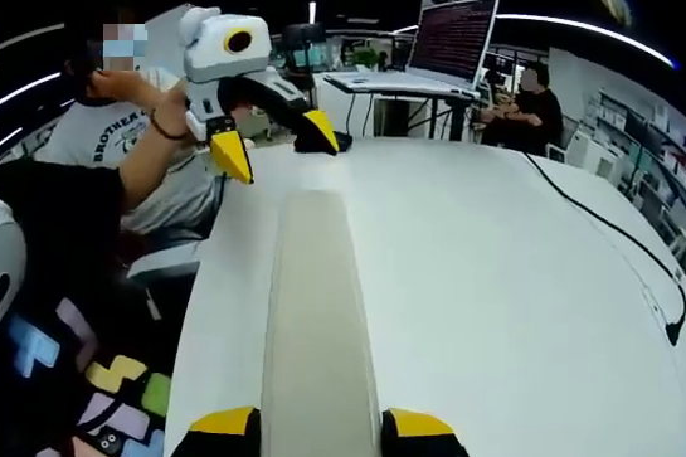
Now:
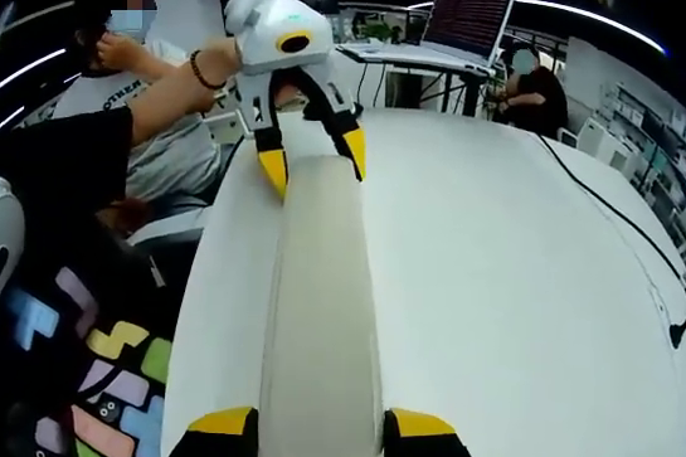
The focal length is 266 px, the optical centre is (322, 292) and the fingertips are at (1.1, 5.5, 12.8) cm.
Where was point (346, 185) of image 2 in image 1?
[336, 211]
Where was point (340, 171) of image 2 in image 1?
[330, 198]
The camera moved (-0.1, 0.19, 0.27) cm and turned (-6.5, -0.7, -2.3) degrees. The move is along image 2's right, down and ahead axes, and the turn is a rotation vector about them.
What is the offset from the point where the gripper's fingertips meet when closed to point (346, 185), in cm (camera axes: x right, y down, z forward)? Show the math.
Same point in image 1: (336, 211)
Lens distortion: small
With the camera's turn undone = (336, 211) rotated by (6.5, 0.7, 2.3) degrees = (344, 177)
Parallax in y = 177 − 185 = -8 px, too small to triangulate
Depth by eye ≈ 18.6 cm
Right of the camera ≈ 1.8 cm
Down from the camera ≈ -7.9 cm
From the fingertips = (right, down, depth) − fingertips = (1.8, -7.9, 18.6) − (1.1, 5.5, 12.8) = (0.7, -13.4, 5.8) cm
Between the fingers? no
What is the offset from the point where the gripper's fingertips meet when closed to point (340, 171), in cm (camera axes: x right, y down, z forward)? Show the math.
Same point in image 1: (330, 198)
Lens distortion: small
With the camera's turn undone = (330, 198) rotated by (6.5, 0.7, 2.3) degrees = (338, 163)
Parallax in y = 163 − 171 = -8 px, too small to triangulate
Depth by eye ≈ 19.8 cm
Right of the camera ≈ 1.4 cm
Down from the camera ≈ -9.7 cm
From the fingertips = (right, down, depth) − fingertips = (1.4, -9.7, 19.8) − (1.1, 5.5, 12.8) = (0.3, -15.2, 7.0) cm
Between the fingers? no
